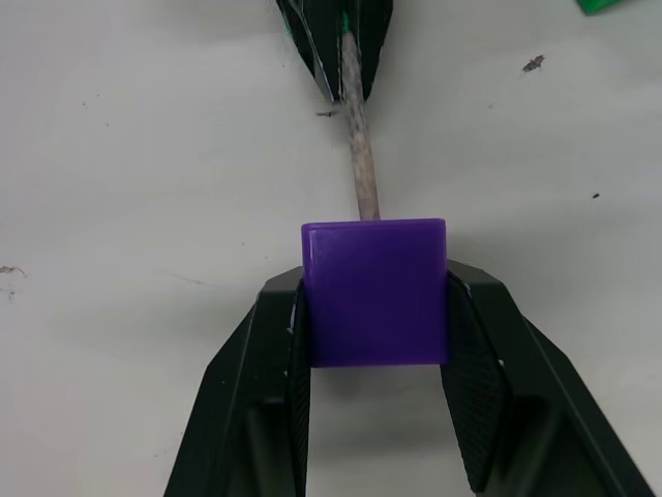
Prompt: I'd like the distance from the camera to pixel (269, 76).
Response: 11.7 centimetres

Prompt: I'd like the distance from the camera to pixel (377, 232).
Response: 7.9 centimetres

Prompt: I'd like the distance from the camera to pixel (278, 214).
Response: 11.0 centimetres

